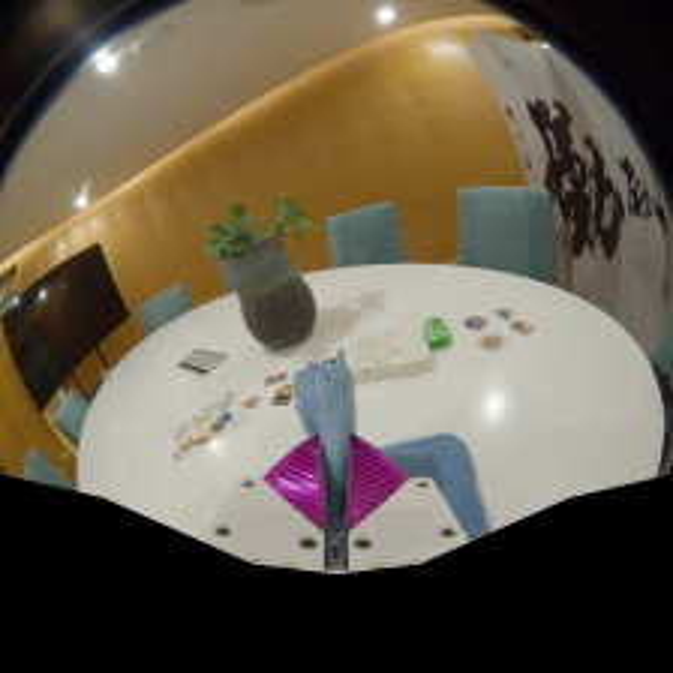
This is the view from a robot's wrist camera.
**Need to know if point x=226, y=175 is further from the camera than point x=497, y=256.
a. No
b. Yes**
b.

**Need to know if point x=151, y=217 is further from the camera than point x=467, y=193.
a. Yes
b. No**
a.

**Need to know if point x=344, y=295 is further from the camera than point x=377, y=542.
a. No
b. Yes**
b.

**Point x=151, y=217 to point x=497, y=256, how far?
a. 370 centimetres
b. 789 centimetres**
a.

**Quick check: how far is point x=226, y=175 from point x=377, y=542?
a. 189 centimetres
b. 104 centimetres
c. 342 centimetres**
c.

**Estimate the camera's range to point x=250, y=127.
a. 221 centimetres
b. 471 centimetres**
a.

